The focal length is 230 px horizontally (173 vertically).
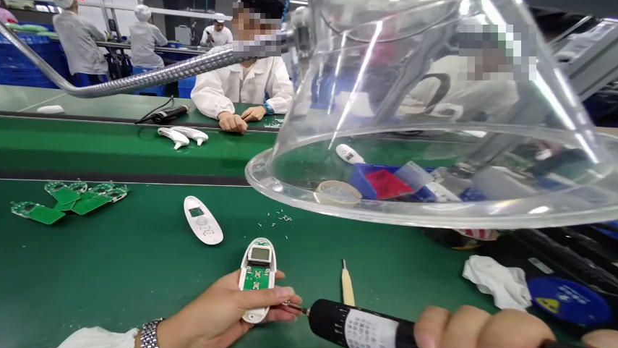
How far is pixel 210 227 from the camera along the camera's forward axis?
0.32 m

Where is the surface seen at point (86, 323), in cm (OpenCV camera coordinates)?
(-22.3, 20.7, 17.1)

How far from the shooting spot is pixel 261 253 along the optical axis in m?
0.27

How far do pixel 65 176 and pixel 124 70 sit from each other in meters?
4.12

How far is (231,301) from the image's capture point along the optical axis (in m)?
0.19

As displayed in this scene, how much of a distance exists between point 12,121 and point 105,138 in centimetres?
22.3

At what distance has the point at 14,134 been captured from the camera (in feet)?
1.12

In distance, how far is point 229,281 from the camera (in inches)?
8.87

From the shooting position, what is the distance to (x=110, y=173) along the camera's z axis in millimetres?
346

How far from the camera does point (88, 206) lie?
10.42 inches

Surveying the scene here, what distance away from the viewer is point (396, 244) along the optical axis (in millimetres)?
423

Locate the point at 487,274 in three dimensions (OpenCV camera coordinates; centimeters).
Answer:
(23.1, 18.3, 39.7)

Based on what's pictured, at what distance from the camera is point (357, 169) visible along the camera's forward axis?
0.47m

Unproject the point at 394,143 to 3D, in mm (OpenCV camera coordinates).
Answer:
(271, -138, 909)
